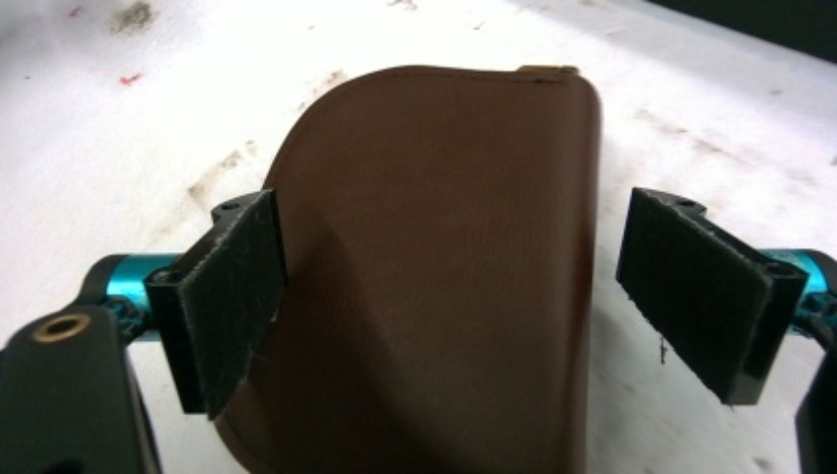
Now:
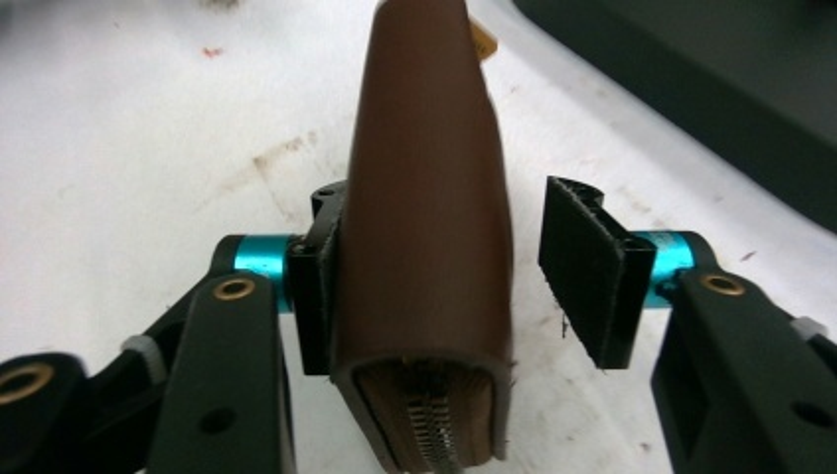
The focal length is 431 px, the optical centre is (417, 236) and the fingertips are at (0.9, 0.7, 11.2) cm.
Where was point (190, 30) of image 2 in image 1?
[104, 61]
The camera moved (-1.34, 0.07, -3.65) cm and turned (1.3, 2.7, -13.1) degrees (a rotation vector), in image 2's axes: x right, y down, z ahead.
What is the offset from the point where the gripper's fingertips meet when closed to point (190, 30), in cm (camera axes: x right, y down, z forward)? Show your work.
Match in image 1: (104, 61)
Lens distortion: small
Corrected for the turn = (104, 61) rotated by (-1.3, -2.7, 13.1) degrees = (124, -3)
Shift in x = 124 - 190 = -66 px
Pixels from centre = 124 - 417 = -293 px
Depth = (focal length * move right - pixels from centre * move ahead) / shift = (431 * (-1.34) - (-293) * (-3.65)) / (-66) = (-577.54 - 1069.45) / (-66) = -1646.99 / (-66) = 25.0 cm
Right of the camera ~ -13.3 cm
Down from the camera ~ -12.1 cm
From the fingertips = (right, down, depth) - fingertips = (-13.3, -12.1, 25.0) - (0.9, 0.7, 11.2) = (-14.2, -12.8, 13.8) cm
Between the fingers? no
